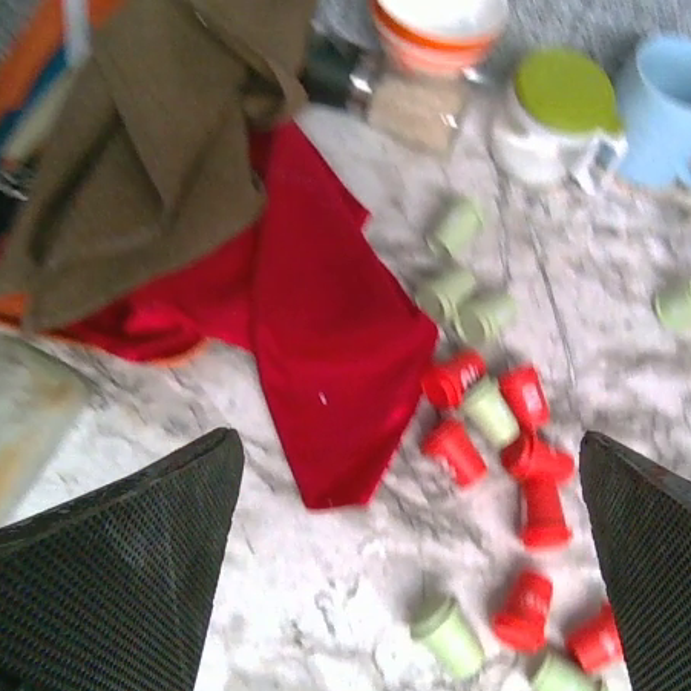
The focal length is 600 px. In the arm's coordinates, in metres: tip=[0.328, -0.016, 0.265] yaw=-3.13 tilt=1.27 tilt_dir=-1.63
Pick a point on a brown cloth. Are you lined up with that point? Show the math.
Brown cloth: at (155, 138)
Going straight down, the gripper lands at: (319, 545)
Error right in the image ~ -0.127 m
Error up in the image ~ 0.250 m
Image right, in the arm's axes = (cos(yaw), sin(yaw)) = (cos(-3.13), sin(-3.13)) = (-1.000, -0.012)
Image up, in the arm's axes = (-sin(yaw), cos(yaw)) = (0.012, -1.000)
Move = error right * image right + error up * image up = -0.127 * (-1.000, -0.012) + 0.250 * (0.012, -1.000) = (0.130, -0.248) m
Goal = tip + move = (0.328, -0.016) + (0.130, -0.248) = (0.458, -0.264) m
Length of the move = sqrt(0.130**2 + (-0.248)**2) = 0.280 m
Lined up (within 0.02 m)? 0.280 >= 0.02, so no
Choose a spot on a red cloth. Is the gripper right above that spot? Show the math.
Red cloth: at (324, 339)
Going straight down, the gripper lands at: (319, 545)
Error right in the image ~ -0.006 m
Error up in the image ~ 0.134 m
Image right, in the arm's axes = (cos(yaw), sin(yaw)) = (cos(-3.13), sin(-3.13)) = (-1.000, -0.012)
Image up, in the arm's axes = (-sin(yaw), cos(yaw)) = (0.012, -1.000)
Move = error right * image right + error up * image up = -0.006 * (-1.000, -0.012) + 0.134 * (0.012, -1.000) = (0.008, -0.134) m
Goal = tip + move = (0.328, -0.016) + (0.008, -0.134) = (0.336, -0.150) m
Length of the move = sqrt(0.008**2 + (-0.134)**2) = 0.134 m
Lined up (within 0.02 m)? 0.134 >= 0.02, so no
